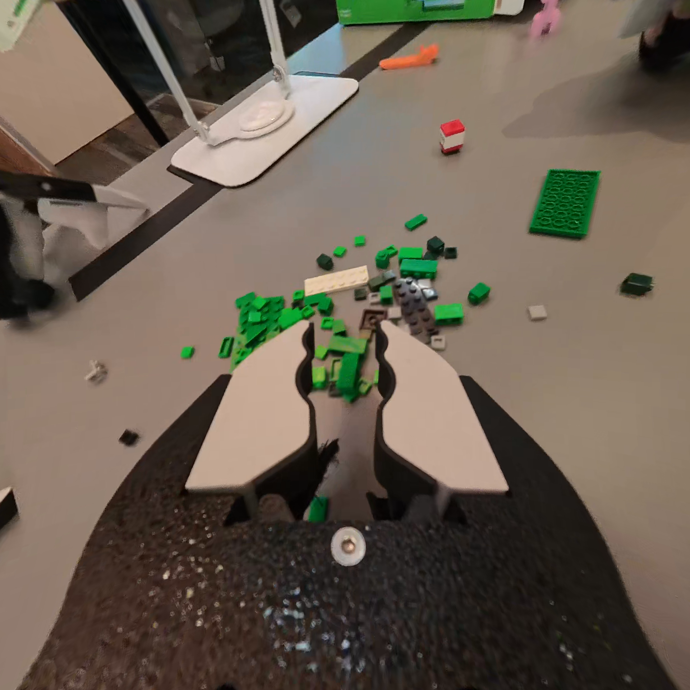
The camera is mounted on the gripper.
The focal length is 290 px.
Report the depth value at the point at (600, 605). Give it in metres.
About 0.046 m.
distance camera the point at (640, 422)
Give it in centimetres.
About 13.5 cm.
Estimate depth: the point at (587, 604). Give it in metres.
About 0.046 m.
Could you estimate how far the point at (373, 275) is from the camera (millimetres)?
About 215 mm.
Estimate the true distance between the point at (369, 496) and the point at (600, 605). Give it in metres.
About 0.109 m.
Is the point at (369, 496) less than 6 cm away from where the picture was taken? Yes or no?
No.
